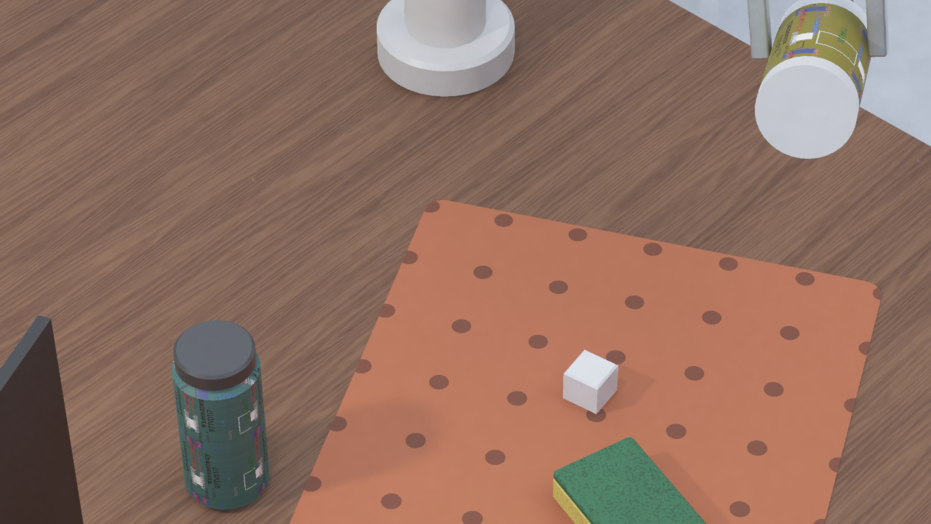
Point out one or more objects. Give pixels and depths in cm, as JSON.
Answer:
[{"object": "bottle", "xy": [814, 78], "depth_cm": 178.6}, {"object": "block", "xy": [590, 381], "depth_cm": 200.3}]

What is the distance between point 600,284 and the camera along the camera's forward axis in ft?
6.937

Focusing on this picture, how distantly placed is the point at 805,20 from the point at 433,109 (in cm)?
48.0

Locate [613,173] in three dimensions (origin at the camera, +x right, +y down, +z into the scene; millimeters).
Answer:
(117, -70, 2204)

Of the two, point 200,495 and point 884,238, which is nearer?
point 200,495

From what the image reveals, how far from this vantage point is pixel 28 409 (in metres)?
1.527

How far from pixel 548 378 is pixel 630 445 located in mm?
109

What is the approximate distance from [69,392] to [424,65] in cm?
41.9

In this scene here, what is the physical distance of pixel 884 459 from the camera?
1988mm

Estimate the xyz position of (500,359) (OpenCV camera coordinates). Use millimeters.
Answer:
(26, 72, 2059)

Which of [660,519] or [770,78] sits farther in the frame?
[660,519]

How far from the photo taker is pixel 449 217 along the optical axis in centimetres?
216.7

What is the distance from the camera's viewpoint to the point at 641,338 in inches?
81.63

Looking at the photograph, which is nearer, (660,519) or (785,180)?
(660,519)

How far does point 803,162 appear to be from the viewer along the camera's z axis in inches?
87.09

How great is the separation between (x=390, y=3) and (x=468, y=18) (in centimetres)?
8.7

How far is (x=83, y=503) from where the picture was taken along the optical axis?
1.963 meters

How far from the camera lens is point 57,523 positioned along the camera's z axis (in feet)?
5.278
